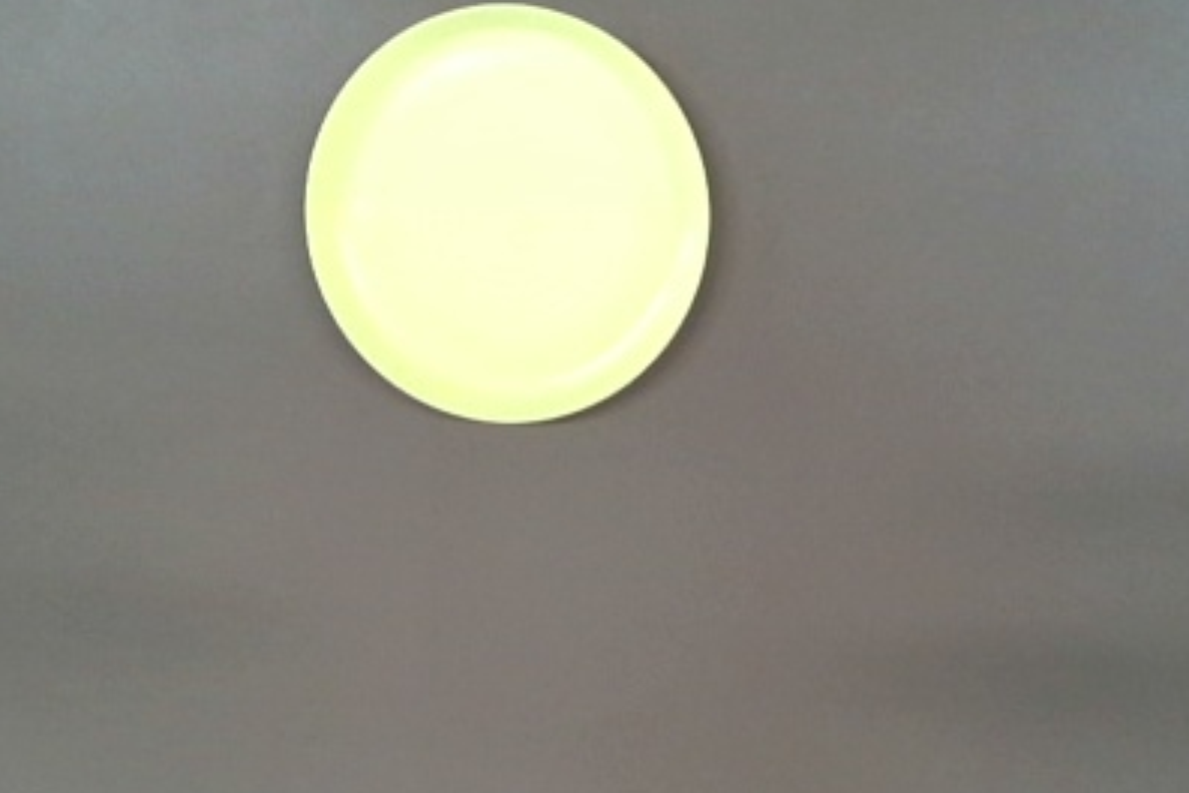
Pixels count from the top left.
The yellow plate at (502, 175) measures 0.18 m across.
